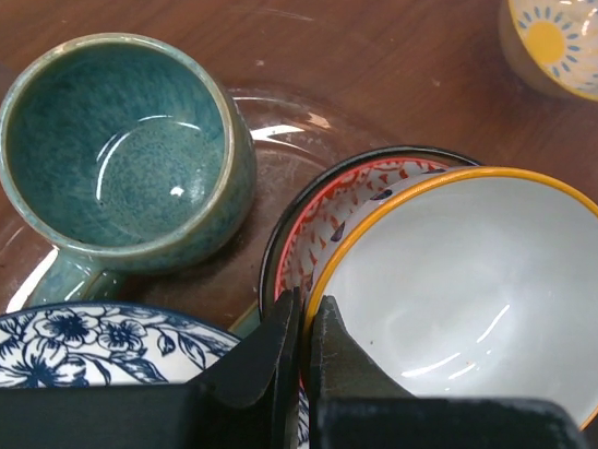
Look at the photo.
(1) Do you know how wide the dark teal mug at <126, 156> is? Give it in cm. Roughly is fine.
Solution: Roughly 10 cm.
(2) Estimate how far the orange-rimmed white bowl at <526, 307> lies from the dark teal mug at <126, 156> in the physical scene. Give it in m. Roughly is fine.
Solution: Roughly 0.22 m.
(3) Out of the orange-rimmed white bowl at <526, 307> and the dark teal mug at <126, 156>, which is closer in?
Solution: The orange-rimmed white bowl.
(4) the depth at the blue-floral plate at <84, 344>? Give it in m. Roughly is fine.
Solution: Roughly 0.17 m.
